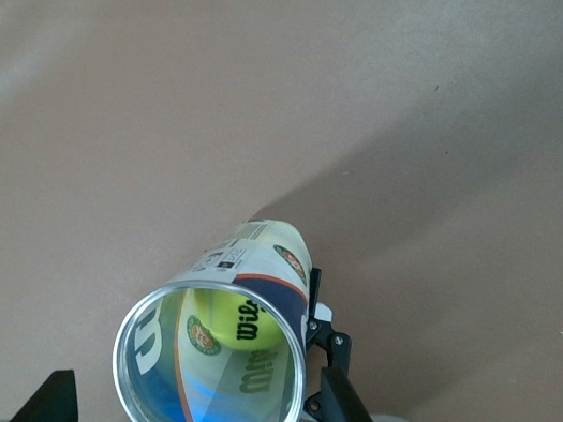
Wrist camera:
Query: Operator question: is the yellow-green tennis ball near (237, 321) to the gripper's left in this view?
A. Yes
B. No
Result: B
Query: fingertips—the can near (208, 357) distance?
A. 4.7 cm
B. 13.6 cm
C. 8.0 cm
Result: A
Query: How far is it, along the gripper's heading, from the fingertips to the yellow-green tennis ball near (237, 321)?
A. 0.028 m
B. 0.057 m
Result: B
